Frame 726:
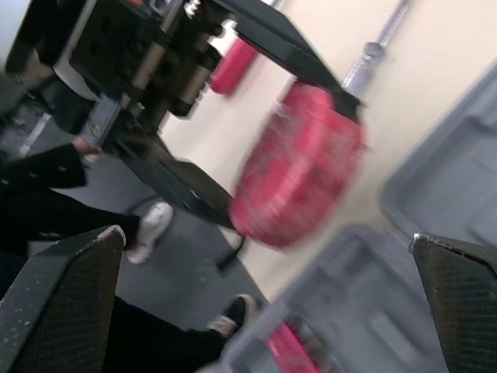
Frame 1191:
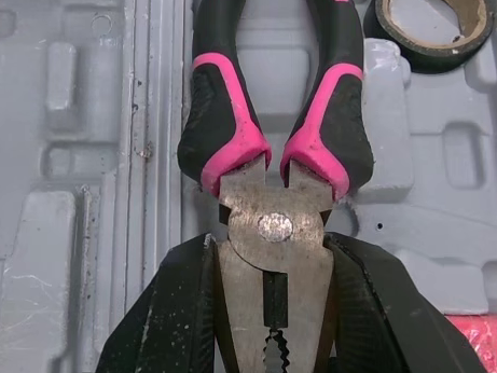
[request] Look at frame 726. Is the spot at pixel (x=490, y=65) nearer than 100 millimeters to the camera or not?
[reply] No.
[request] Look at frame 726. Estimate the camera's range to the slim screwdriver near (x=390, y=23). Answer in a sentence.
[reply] Along the camera's viewing axis, the slim screwdriver near (x=390, y=23) is 290 millimeters out.
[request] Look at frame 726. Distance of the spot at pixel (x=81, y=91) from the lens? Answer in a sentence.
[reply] The depth at the spot at pixel (x=81, y=91) is 177 millimeters.
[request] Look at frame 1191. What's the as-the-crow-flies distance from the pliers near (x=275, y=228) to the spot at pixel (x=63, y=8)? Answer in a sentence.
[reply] Measured point to point, the pliers near (x=275, y=228) and the spot at pixel (x=63, y=8) are 120 millimeters apart.
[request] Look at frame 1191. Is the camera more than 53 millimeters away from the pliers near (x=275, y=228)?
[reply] Yes.
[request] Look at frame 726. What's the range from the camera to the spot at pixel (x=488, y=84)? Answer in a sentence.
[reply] The depth at the spot at pixel (x=488, y=84) is 209 millimeters.
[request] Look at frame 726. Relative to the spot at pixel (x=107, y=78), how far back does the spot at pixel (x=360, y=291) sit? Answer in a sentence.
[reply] The front-to-back separation from the spot at pixel (x=107, y=78) back to the spot at pixel (x=360, y=291) is 47 millimeters.
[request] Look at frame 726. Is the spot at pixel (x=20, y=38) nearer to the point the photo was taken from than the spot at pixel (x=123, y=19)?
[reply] Yes.
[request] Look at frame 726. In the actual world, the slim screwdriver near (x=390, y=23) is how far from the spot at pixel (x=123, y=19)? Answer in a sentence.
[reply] In the real scene, the slim screwdriver near (x=390, y=23) and the spot at pixel (x=123, y=19) are separated by 200 millimeters, point to point.
